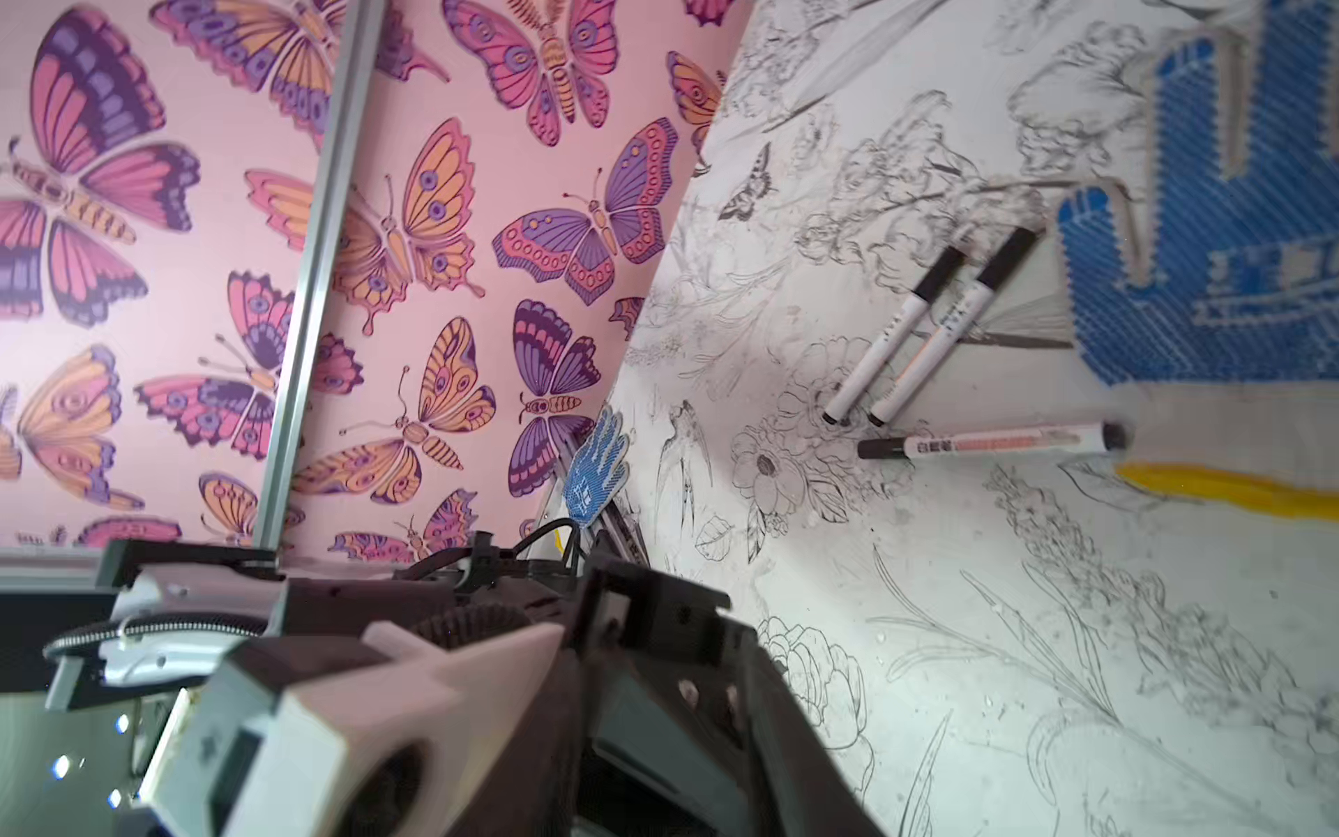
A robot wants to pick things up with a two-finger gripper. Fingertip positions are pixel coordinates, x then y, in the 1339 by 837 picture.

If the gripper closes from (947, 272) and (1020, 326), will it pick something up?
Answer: No

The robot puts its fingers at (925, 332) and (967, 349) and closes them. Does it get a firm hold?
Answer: Yes

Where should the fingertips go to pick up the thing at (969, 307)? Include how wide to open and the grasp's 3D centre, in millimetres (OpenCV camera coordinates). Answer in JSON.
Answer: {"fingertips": [[928, 324], [969, 352]], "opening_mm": 34, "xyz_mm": [189, -42, 306]}

